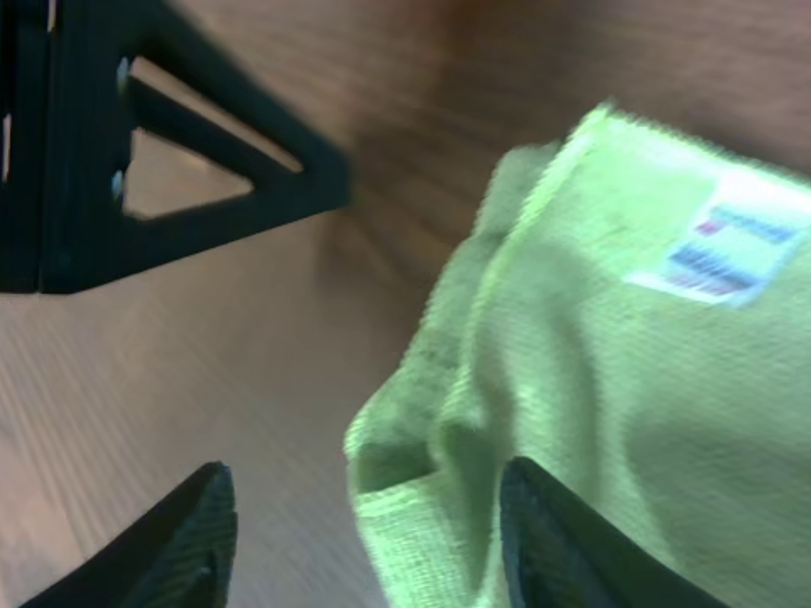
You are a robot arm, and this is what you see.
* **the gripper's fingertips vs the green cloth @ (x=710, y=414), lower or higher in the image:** lower
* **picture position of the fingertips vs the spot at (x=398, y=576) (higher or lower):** higher
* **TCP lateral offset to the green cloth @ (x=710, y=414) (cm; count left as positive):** -7.0
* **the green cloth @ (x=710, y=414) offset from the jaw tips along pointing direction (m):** 0.018
